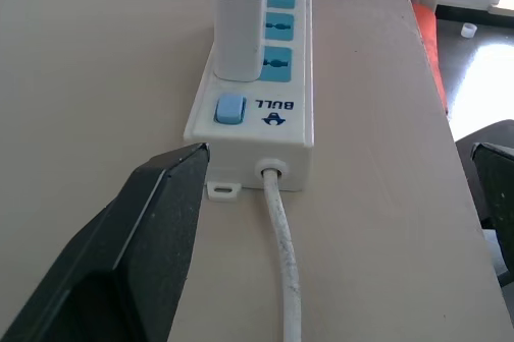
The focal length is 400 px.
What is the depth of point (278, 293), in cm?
16.4
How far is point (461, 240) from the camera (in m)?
0.194
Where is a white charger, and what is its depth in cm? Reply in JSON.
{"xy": [239, 20], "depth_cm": 18.1}
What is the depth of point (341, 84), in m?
0.268
